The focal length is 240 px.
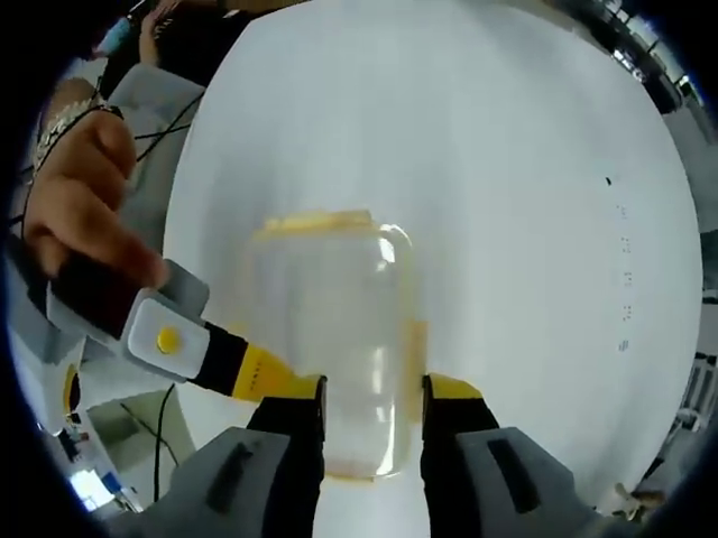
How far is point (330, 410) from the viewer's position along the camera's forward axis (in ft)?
0.647

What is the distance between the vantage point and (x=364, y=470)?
0.190 metres

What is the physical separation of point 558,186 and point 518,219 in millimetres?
73

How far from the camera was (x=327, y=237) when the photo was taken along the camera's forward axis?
20.3 cm

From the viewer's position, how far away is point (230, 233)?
21.6 centimetres

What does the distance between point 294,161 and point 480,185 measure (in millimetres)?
179

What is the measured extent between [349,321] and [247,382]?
0.394 feet

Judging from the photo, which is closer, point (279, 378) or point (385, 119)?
point (279, 378)

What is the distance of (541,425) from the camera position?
0.168 m

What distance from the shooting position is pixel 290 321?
0.205 meters

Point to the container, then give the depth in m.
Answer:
[337,324], 0.199 m

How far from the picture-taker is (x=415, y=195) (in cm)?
19.5

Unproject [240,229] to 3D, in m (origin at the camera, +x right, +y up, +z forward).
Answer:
(-0.130, 0.045, 0.215)

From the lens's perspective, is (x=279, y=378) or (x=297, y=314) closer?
(x=279, y=378)

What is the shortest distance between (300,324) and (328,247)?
7.3 cm

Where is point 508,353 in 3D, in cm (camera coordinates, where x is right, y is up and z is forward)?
(12.7, -7.3, 18.0)

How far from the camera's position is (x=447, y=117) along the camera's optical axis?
0.637 ft

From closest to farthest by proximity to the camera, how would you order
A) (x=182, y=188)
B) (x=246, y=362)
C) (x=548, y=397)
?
1. (x=246, y=362)
2. (x=548, y=397)
3. (x=182, y=188)
